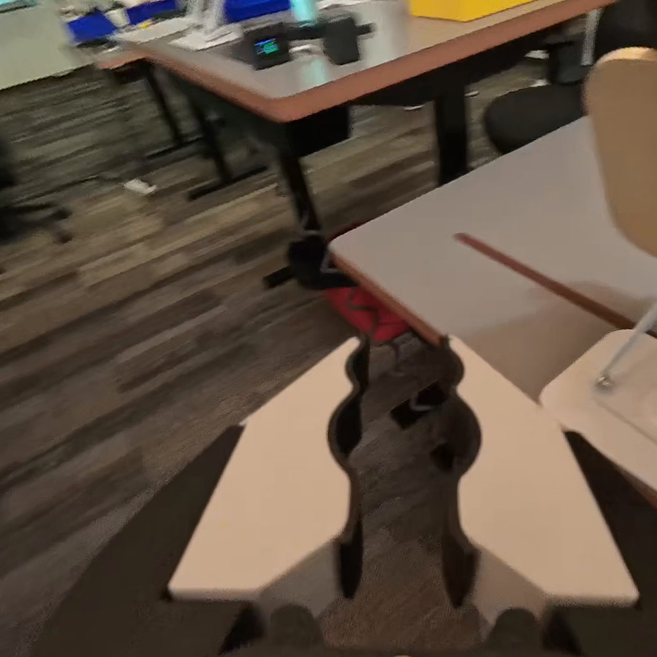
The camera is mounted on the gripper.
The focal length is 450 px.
| estimated depth of the spot at column 495, row 502 | 70 millimeters |
| camera-to-spot at column 183, row 530 distance | 74 millimeters |
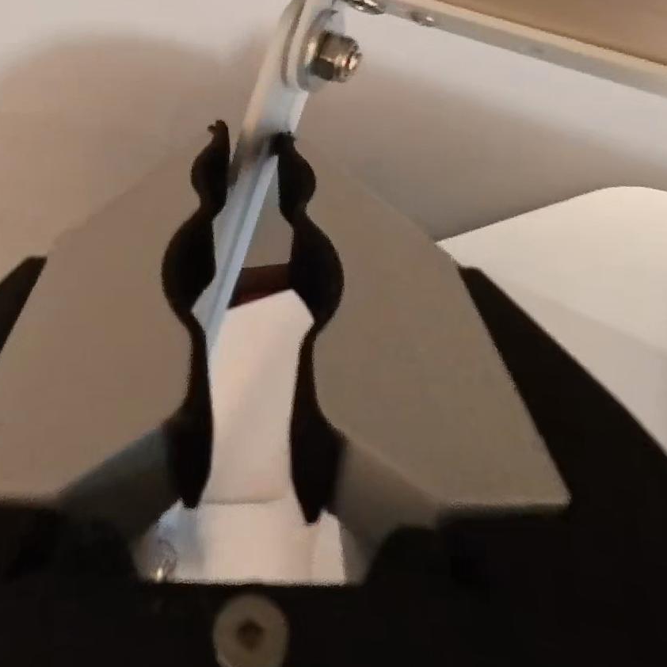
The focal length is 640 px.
| estimated depth of the spot at column 315, row 363 | 81 millimeters |
| camera-to-spot at column 662, row 113 distance | 215 millimeters |
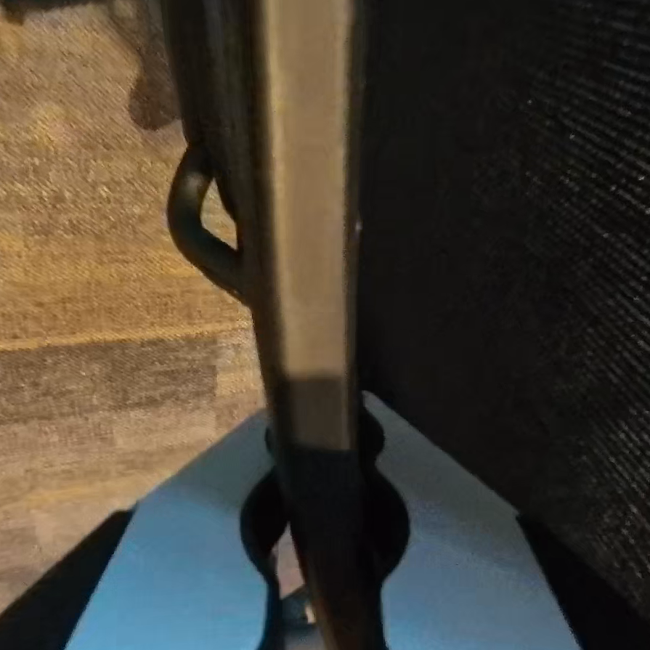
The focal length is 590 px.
| estimated depth of the spot at column 156, row 409 | 1142 millimeters |
| camera-to-spot at column 471, row 43 distance | 178 millimeters |
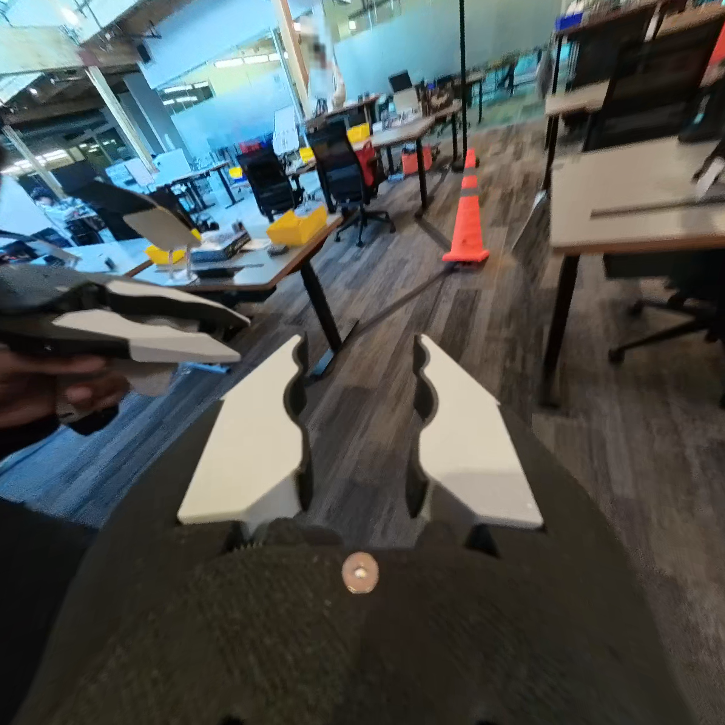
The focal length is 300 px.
| estimated depth of the spot at column 570, row 85 | 2836 millimeters |
| camera-to-spot at column 426, row 228 distance | 3110 millimeters |
